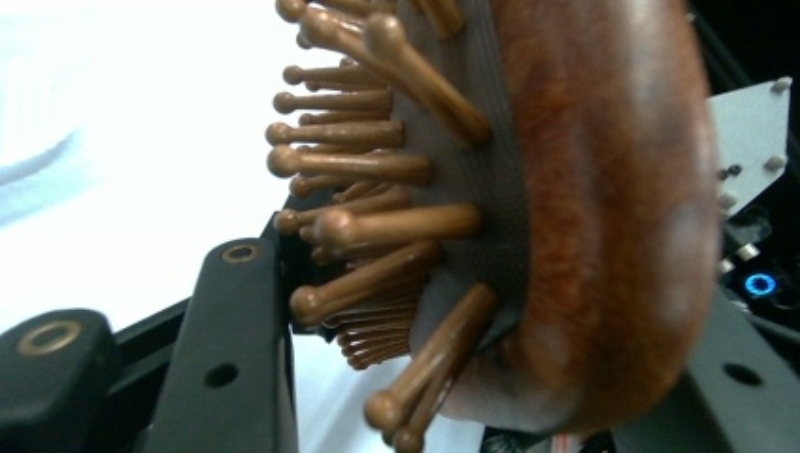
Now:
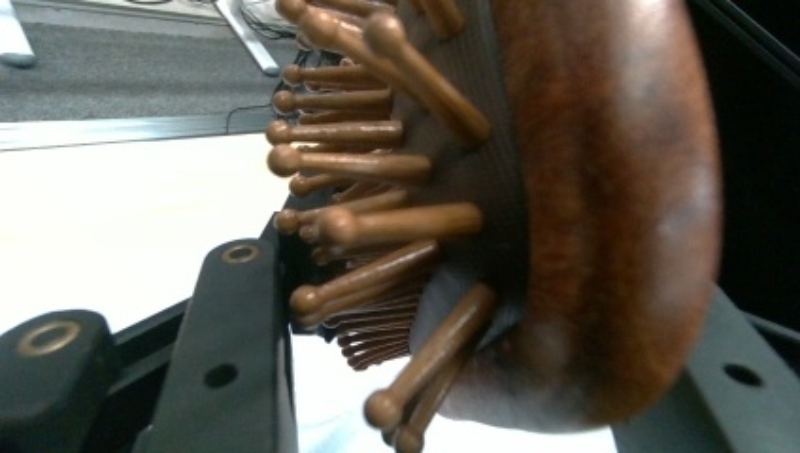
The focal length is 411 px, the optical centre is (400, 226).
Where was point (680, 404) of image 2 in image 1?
on the gripper
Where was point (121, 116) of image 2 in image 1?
out of view
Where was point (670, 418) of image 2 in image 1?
on the gripper
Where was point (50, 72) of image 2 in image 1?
out of view
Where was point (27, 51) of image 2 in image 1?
out of view
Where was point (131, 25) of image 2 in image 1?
out of view
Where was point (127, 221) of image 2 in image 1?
out of view
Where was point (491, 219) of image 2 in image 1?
on the gripper
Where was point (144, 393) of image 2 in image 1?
on the gripper
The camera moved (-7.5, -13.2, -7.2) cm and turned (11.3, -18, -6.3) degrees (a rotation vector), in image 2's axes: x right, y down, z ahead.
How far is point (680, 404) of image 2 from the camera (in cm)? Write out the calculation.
In image 1: it moves with the camera, so can't triangulate
Estimated depth ≈ 5.5 cm
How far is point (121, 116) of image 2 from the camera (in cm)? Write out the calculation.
In image 1: out of view, so can't triangulate
Estimated depth ≈ 112.7 cm
